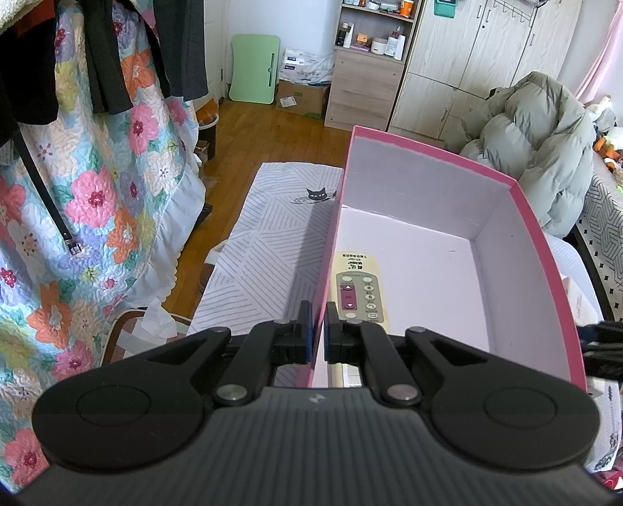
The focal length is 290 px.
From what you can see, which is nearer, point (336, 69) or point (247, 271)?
point (247, 271)

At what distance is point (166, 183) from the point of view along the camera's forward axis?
91.0 cm

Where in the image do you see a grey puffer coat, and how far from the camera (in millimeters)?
(537,144), 734 millimeters

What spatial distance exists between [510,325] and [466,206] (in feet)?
0.490

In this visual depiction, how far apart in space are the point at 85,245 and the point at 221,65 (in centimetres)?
188.9

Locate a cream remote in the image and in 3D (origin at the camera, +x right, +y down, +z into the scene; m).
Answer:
[360, 286], at (0.041, 0.041, 0.257)

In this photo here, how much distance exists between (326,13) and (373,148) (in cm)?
195.8

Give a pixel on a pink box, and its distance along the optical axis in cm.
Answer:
(541,249), 21.4 cm

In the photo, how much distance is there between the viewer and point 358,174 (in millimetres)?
313

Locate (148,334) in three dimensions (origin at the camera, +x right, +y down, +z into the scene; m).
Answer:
(-0.574, 0.323, 0.856)

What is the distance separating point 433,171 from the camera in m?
0.291

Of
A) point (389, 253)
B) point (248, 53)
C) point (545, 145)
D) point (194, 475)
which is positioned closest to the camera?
point (194, 475)

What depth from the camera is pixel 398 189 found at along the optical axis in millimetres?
316

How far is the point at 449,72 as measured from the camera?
4.943 ft

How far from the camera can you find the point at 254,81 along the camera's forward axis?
202.9 cm

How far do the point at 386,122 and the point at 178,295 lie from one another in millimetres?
1703

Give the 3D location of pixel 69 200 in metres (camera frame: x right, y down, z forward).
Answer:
(-0.559, -0.092, 0.485)

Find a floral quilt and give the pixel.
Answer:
(78,234)

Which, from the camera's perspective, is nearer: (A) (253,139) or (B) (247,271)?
(B) (247,271)

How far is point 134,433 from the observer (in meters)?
0.041

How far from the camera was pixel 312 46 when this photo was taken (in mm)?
1777
